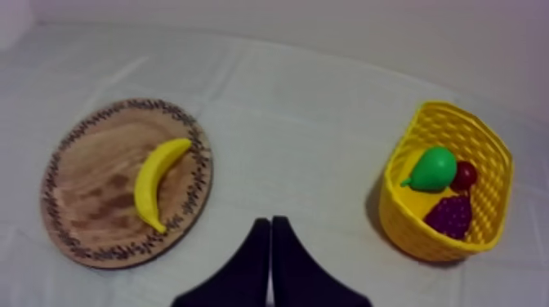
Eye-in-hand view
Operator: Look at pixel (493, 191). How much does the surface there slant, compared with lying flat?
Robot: 77 deg
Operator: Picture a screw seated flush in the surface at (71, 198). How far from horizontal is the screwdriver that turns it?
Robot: 85 deg
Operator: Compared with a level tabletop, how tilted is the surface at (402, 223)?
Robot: 81 deg
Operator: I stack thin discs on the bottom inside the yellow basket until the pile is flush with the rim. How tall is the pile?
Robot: 106 millimeters
